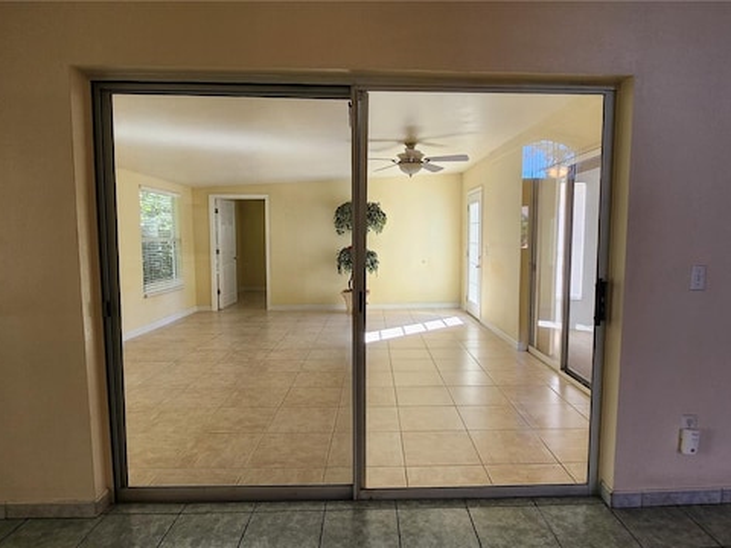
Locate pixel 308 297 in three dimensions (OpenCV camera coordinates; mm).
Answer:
(-455, 192, 3612)

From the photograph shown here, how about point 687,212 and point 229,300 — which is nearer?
point 687,212

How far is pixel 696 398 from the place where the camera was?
2022 mm

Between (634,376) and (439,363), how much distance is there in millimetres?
2607

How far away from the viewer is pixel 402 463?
2512 mm

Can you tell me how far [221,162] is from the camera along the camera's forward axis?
351cm

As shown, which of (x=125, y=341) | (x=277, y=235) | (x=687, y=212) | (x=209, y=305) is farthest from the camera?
(x=209, y=305)

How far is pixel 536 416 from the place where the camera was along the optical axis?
315cm

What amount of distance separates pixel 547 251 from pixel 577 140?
144 centimetres

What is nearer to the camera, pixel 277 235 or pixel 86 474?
pixel 86 474

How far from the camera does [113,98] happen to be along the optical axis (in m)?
2.18

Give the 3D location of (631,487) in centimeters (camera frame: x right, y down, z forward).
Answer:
(131, 105, 207)

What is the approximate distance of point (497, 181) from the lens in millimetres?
5728

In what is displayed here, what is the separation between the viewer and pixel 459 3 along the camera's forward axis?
6.16 ft

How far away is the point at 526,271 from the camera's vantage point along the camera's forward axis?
4.94 metres

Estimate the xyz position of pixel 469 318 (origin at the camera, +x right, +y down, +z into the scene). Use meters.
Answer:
(1.68, 0.72, 6.89)

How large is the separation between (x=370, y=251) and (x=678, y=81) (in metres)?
5.25

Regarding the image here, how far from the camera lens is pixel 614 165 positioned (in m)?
2.02

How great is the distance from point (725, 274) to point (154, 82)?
2831mm

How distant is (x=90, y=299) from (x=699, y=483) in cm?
306

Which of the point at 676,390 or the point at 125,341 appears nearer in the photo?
the point at 676,390

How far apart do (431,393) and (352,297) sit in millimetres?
1825

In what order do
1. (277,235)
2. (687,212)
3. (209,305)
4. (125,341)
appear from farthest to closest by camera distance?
(209,305) → (277,235) → (125,341) → (687,212)
